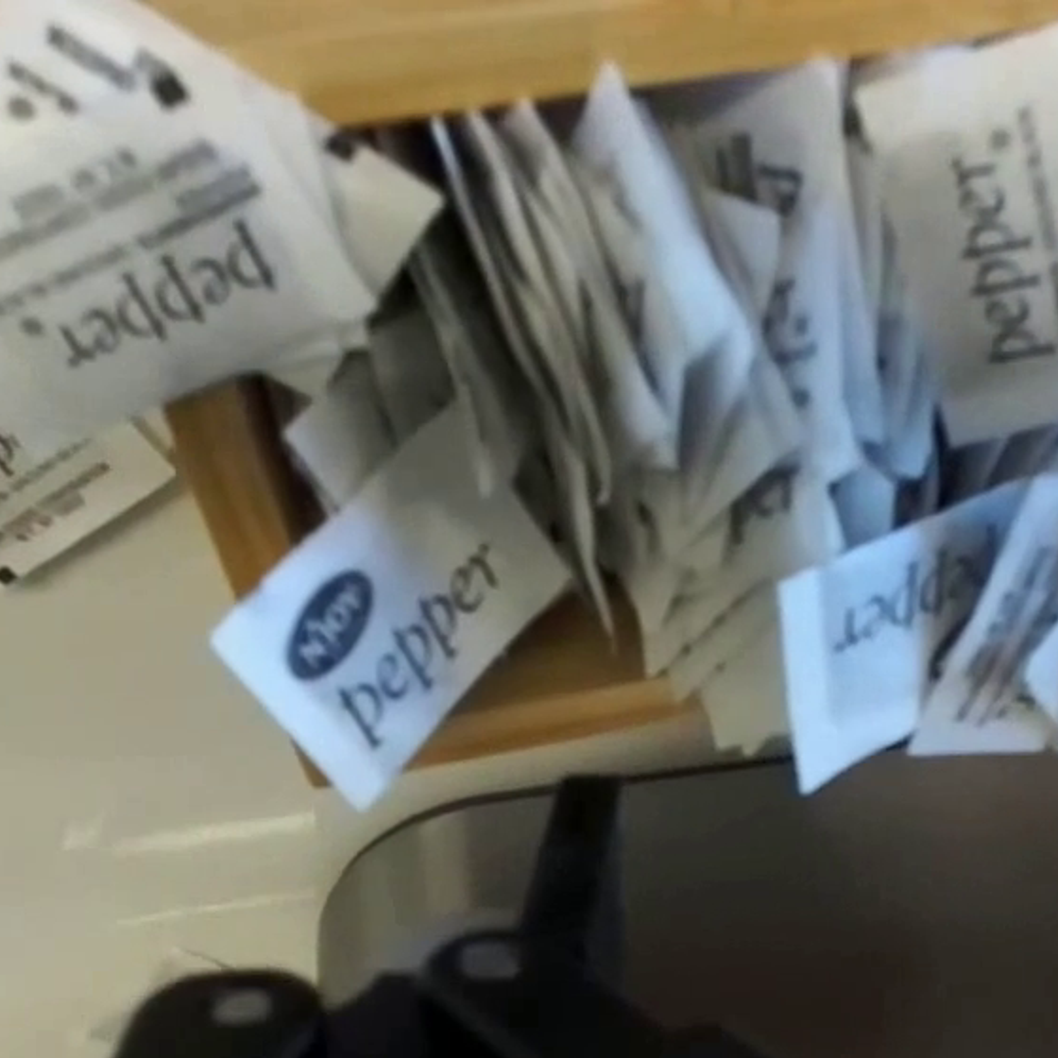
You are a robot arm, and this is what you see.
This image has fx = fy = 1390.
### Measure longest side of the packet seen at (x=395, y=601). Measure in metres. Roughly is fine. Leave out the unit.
0.04

